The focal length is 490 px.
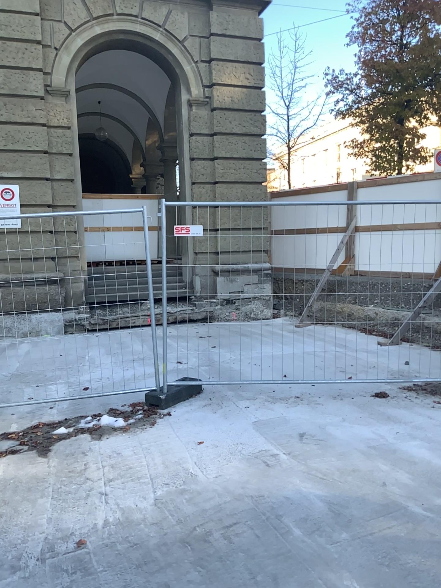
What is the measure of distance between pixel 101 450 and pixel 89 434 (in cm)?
40

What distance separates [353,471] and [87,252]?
10.1 ft

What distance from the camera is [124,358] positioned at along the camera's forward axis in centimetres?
495

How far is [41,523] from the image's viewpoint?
285 centimetres

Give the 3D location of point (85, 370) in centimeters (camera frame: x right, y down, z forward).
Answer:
(-136, 83, 493)

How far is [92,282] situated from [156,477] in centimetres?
211

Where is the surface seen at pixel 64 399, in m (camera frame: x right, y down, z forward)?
(-1.54, 1.11, 4.84)

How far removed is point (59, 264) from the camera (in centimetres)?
470

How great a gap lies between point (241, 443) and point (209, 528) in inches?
45.4

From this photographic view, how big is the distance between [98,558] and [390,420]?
269 cm

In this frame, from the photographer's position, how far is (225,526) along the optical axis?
267 cm

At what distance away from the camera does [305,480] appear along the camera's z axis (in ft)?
10.3

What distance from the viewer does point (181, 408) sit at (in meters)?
4.69

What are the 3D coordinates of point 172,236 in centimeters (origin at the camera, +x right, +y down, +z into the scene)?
(-46, -50, 479)

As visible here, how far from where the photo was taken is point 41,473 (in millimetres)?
3506

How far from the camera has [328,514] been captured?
2729 mm

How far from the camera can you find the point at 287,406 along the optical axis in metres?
4.60

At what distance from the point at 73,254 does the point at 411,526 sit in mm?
3596
